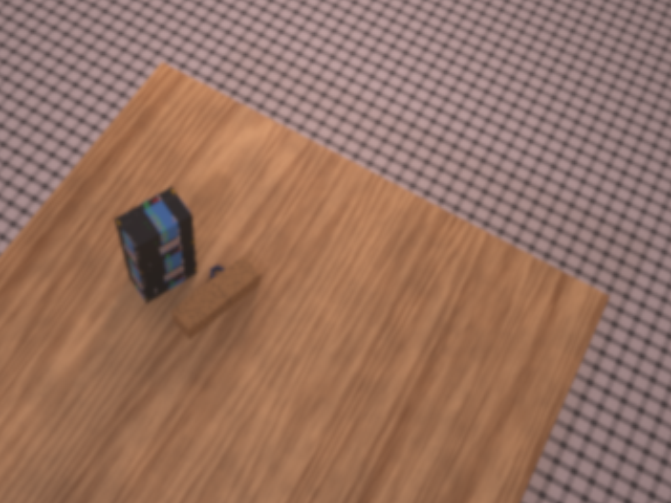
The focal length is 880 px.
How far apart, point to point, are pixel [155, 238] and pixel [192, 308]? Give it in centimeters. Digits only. 14.4
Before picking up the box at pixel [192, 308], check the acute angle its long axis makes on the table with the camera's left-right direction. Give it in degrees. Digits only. 43
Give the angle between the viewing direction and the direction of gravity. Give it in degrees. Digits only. 26
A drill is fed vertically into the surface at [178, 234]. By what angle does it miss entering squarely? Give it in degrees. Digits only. 89
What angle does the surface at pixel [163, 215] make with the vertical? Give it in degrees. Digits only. 89
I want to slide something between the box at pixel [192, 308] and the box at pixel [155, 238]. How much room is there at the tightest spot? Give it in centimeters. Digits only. 3.2
